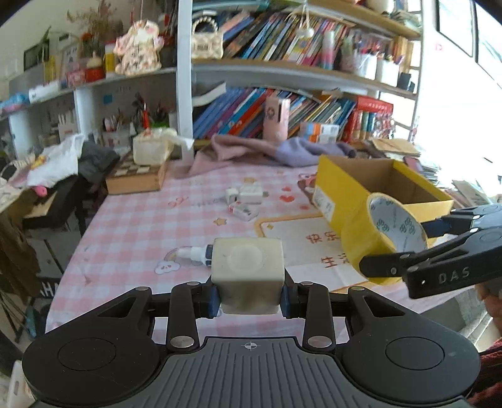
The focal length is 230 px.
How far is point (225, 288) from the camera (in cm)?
11.2
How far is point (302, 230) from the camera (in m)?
0.45
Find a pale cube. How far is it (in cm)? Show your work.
Location: (248, 271)
Edge pixels: (211, 276), (284, 276)
Size in pixels = 284 - 211 = 73 px
Actual size ≈ 3.5 cm
Distance = focal length * actual size / size in pixels = 230 * 3.5 / 73 = 11.0 cm
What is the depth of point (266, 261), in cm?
11.5
